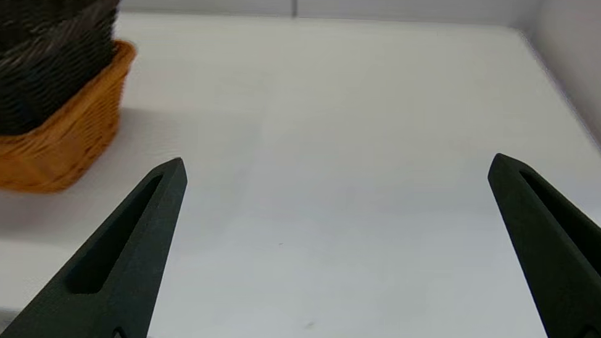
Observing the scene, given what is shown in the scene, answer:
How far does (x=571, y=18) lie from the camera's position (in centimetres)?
62.0

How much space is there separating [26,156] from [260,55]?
15.28 inches

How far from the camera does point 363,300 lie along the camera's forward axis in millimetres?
322

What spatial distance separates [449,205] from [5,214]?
440 millimetres

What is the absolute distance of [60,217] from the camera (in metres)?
0.384

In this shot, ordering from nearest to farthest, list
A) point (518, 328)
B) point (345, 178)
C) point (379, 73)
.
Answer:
1. point (518, 328)
2. point (345, 178)
3. point (379, 73)

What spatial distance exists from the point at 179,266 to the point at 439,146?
1.043ft

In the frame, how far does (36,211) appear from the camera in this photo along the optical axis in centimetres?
38.9

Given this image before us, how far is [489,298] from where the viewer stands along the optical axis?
323mm

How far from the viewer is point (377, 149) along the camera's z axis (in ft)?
1.527

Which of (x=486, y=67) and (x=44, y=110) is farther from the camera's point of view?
(x=486, y=67)

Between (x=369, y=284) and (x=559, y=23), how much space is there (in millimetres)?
583

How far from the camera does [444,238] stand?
370mm

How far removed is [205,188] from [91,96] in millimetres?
142

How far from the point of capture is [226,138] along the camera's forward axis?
18.92 inches

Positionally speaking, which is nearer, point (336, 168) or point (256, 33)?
point (336, 168)

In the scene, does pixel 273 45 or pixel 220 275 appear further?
pixel 273 45

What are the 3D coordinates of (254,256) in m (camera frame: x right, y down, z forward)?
(-0.041, 0.078, 0.354)

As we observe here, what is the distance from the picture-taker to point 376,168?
439mm

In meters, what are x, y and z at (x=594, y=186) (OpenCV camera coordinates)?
(0.315, 0.019, 0.424)

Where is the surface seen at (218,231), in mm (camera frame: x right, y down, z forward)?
(-77, 59, 374)

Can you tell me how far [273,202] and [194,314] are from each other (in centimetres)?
13.6

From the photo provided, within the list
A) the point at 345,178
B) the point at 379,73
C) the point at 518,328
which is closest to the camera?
the point at 518,328
